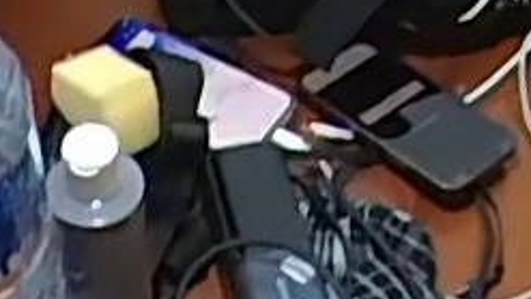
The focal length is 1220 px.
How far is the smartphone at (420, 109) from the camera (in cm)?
82.4
